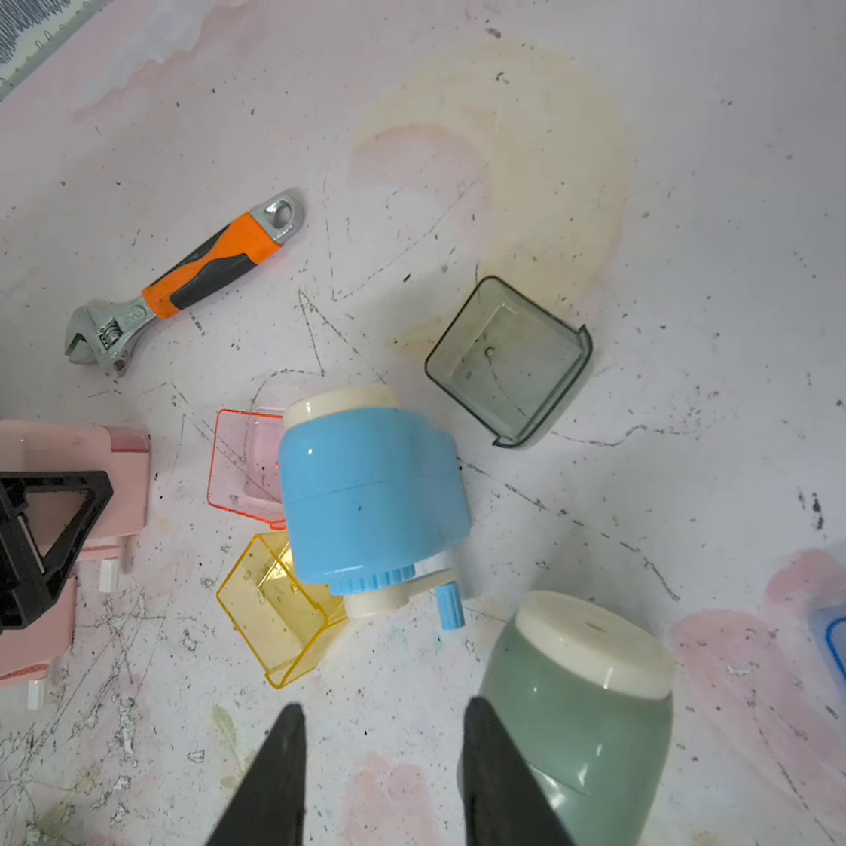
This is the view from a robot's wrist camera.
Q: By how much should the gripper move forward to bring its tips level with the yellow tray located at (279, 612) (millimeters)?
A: Roughly 155 millimeters
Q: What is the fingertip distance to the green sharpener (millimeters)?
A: Roughly 80 millimeters
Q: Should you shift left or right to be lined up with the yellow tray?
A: Left
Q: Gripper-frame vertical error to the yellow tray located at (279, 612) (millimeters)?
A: Down: 122 millimeters
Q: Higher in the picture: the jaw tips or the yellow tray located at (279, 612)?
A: The yellow tray located at (279, 612)
